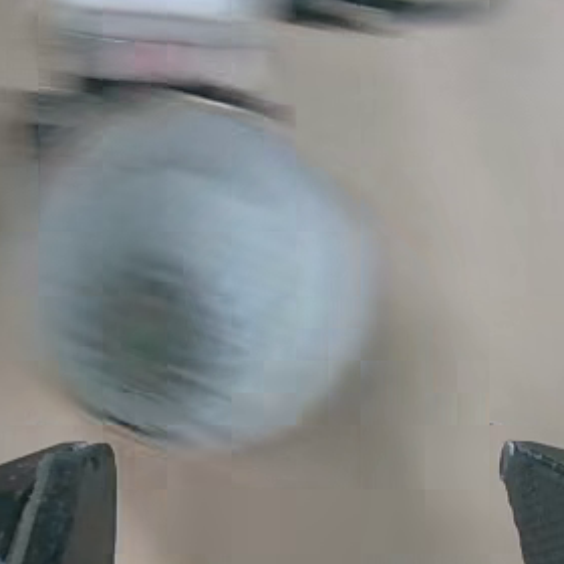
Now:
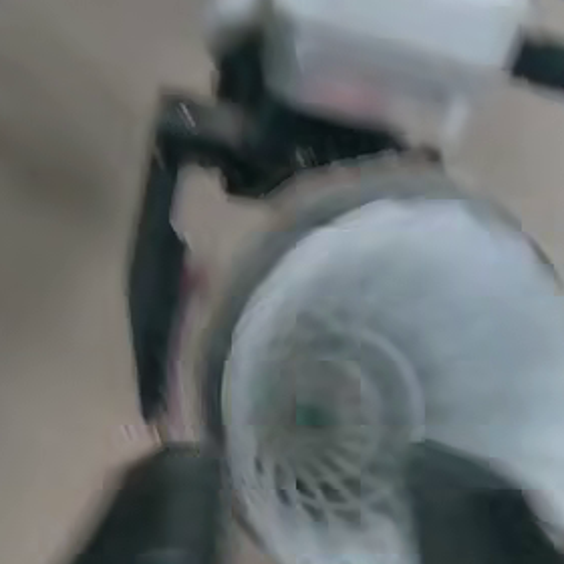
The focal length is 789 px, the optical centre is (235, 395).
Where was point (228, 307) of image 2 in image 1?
moved
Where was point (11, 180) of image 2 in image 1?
out of view
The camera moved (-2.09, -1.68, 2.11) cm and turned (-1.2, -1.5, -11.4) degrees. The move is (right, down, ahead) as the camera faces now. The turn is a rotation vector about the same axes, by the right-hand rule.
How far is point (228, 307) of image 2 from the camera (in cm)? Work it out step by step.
Same point in image 1: it moved, so can't triangulate
Depth ≈ 12.1 cm
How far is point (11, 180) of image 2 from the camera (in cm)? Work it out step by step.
Same point in image 1: out of view, so can't triangulate
Depth ≈ 29.6 cm
